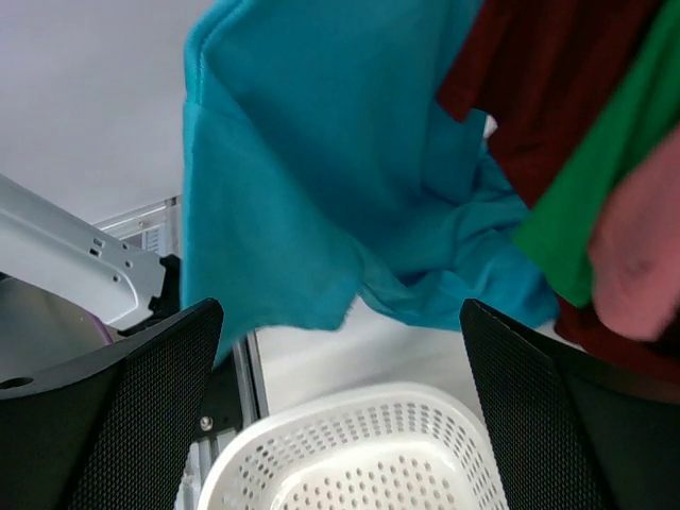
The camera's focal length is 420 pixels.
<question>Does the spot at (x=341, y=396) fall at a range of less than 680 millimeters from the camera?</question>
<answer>Yes</answer>
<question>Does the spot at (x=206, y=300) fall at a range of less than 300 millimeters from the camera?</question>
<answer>Yes</answer>
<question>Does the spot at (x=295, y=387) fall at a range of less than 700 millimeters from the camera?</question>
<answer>Yes</answer>
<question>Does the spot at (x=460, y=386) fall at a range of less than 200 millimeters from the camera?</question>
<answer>No</answer>
